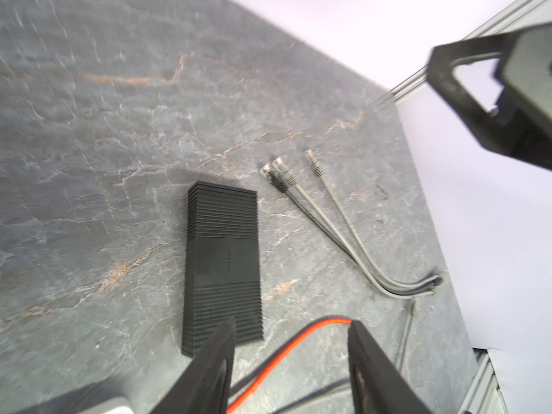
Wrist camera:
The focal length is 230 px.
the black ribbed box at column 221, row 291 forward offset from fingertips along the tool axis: 0.09 metres.
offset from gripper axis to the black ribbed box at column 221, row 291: Left by 0.06 metres and down by 0.07 metres.
